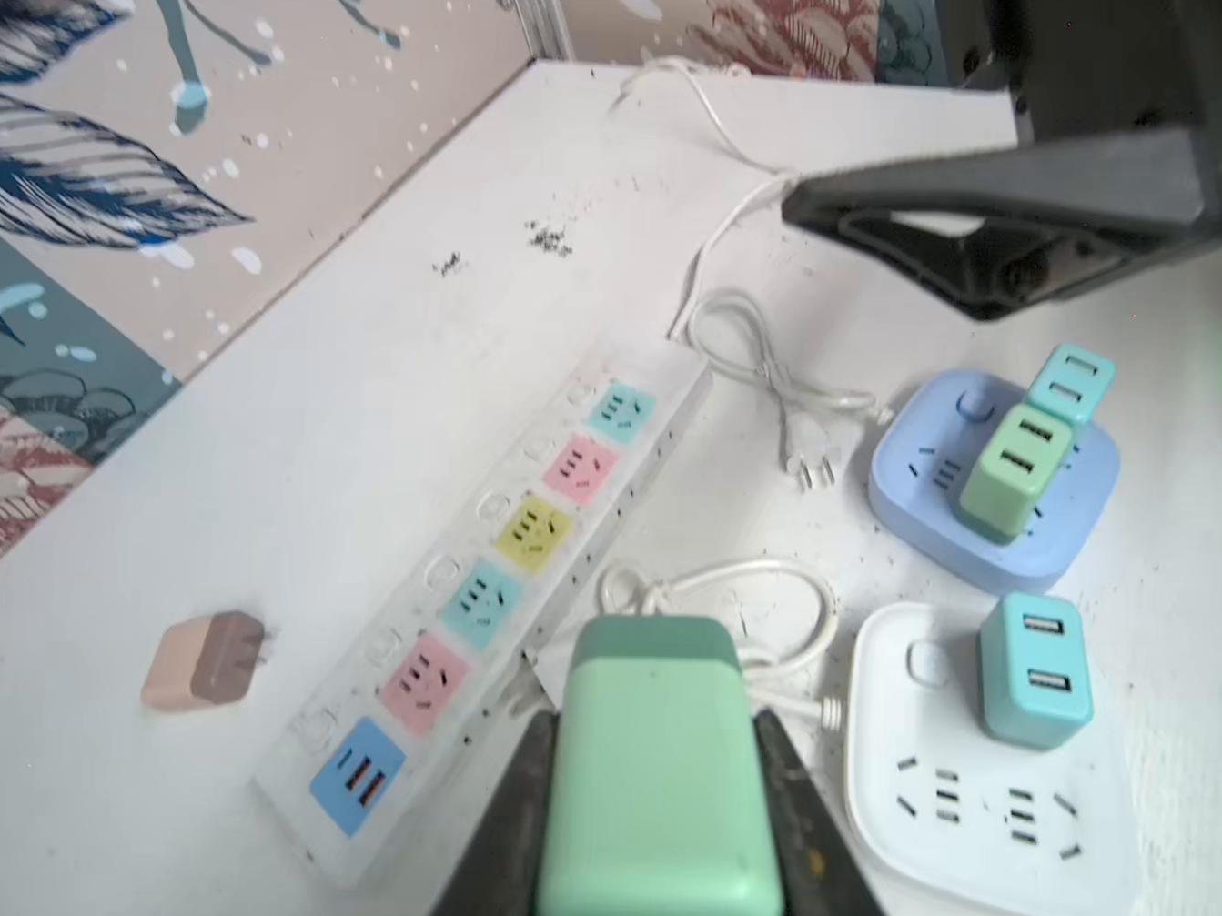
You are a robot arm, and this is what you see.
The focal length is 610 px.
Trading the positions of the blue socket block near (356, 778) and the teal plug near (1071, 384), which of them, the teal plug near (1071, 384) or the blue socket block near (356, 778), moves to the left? The teal plug.
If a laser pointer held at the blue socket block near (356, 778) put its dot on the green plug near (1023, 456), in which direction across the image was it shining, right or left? Right.
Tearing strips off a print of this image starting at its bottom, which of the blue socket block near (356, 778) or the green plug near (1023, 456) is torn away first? The blue socket block.
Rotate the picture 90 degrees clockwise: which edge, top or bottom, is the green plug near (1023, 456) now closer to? Bottom.
